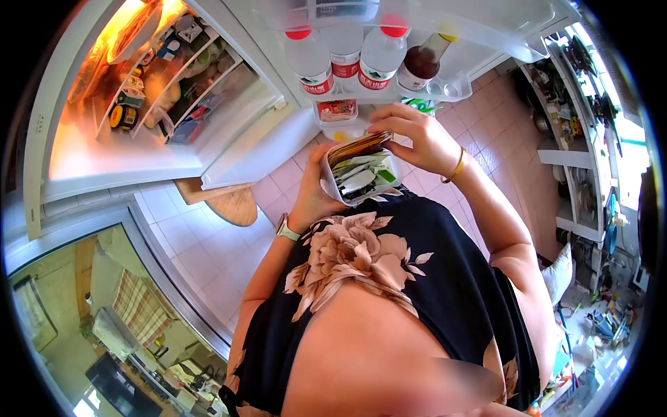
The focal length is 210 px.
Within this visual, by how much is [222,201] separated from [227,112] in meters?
0.543

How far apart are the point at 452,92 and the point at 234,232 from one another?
1078 mm

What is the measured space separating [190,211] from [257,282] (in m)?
0.653

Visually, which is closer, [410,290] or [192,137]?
[410,290]

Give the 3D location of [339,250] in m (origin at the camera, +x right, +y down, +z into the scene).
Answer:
(0.010, 0.038, 0.272)

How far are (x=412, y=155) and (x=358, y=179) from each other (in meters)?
0.094

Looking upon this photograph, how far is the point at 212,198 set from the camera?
0.998 meters

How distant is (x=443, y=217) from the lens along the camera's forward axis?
264 mm

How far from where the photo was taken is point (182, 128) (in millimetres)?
564

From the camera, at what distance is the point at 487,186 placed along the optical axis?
0.264 meters

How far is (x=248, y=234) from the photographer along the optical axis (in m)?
1.132

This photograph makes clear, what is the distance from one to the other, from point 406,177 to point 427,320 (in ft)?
4.479

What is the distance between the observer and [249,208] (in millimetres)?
1283

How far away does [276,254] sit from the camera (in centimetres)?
39.7

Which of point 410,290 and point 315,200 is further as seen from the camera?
point 315,200

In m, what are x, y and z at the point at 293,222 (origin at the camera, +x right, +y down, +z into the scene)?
(-0.069, 0.003, 0.388)

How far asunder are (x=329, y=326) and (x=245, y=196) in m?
1.285

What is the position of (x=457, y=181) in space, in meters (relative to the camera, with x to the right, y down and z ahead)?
(0.190, -0.059, 0.278)

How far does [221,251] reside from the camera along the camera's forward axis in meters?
0.860

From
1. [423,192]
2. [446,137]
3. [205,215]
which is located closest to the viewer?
[446,137]

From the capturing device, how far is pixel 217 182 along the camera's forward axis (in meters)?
0.875

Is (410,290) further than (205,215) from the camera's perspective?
No

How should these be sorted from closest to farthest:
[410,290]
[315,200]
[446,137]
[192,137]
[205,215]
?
[410,290] < [446,137] < [315,200] < [192,137] < [205,215]
